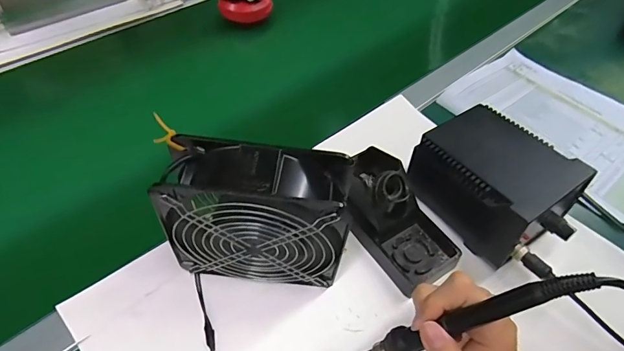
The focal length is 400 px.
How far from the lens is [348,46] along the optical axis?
1.070 m

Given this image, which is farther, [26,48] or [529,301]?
[26,48]

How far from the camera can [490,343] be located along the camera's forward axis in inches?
10.37

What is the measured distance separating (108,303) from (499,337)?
331 millimetres

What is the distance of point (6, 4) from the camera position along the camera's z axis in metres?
0.646

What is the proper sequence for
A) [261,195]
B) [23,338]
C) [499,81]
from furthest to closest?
1. [499,81]
2. [23,338]
3. [261,195]

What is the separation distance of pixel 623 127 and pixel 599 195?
0.151 meters

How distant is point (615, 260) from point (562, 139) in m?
0.181

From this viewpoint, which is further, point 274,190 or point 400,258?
point 400,258

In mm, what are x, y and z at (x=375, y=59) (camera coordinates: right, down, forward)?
(167, -302, 1051)

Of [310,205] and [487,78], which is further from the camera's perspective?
[487,78]

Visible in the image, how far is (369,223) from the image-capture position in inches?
16.57

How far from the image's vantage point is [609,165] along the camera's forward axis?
52.0cm

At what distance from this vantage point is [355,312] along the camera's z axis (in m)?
0.390

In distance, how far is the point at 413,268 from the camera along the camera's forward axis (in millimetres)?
412

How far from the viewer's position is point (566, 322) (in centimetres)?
39.2

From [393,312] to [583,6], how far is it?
0.707 meters

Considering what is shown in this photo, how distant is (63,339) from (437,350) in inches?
12.51

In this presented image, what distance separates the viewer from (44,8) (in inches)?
26.71

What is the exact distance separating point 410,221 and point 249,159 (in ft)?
0.723

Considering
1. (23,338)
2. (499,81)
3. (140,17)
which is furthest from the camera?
(140,17)

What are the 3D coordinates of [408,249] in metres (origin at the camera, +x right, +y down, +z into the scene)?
(0.102, 0.078, 0.426)

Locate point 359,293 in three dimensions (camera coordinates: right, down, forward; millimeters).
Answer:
(48, 118, 405)
